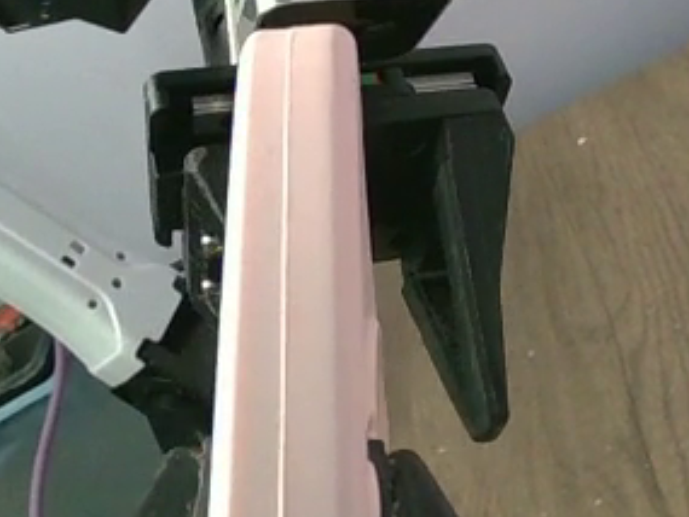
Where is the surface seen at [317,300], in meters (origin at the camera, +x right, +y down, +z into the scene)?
(-0.003, 0.004, 0.092)

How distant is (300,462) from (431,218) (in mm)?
183

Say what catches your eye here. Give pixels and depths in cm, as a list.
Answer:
- pink case (293, 387): 8.7 cm

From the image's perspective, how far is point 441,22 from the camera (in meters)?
0.766

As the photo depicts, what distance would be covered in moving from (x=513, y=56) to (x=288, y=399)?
2.422 feet

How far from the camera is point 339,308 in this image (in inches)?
3.60

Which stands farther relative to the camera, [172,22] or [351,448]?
[172,22]

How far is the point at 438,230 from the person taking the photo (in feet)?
0.854

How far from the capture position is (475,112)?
24.7 centimetres

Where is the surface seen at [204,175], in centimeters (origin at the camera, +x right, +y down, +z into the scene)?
(-3.4, -2.0, 22.9)

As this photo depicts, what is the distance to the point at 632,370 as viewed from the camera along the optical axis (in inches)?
21.00

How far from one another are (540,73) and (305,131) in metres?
0.726

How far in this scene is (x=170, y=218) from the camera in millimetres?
276

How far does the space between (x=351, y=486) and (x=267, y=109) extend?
44 millimetres

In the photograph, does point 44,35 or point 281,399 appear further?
point 44,35

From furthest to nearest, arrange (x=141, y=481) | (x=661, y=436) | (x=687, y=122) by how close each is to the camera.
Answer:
1. (x=141, y=481)
2. (x=687, y=122)
3. (x=661, y=436)

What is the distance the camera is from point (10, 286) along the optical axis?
509 mm

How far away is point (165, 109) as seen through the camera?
0.795 ft
